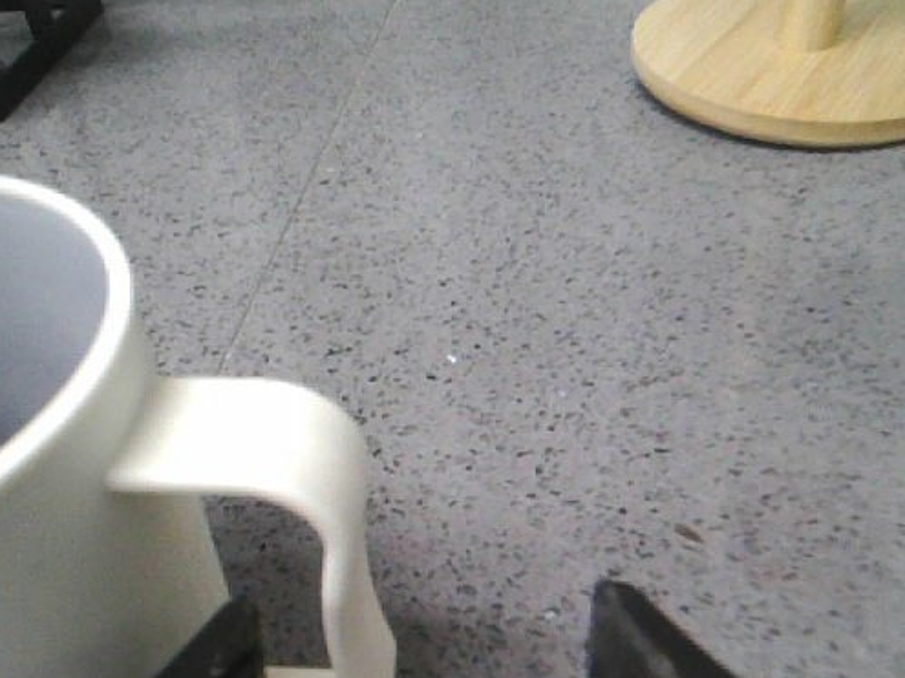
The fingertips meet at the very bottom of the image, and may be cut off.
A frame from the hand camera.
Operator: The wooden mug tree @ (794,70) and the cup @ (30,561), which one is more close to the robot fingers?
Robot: the cup
